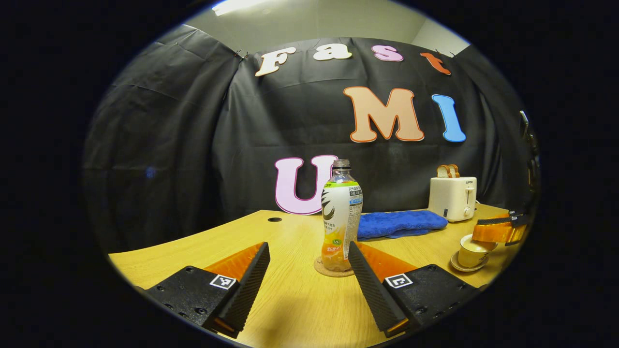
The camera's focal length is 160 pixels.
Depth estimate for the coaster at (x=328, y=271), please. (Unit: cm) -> The camera is 21.9 centimetres from the coaster at (x=328, y=271).
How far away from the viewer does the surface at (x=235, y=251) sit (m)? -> Looks like 0.295 metres.
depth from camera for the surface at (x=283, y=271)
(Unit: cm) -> Depth: 23.0 centimetres.
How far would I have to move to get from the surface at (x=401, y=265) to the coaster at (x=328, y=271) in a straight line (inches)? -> It comes to 7.0 inches.
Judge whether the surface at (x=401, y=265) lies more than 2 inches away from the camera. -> yes
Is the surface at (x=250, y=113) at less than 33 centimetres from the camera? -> no
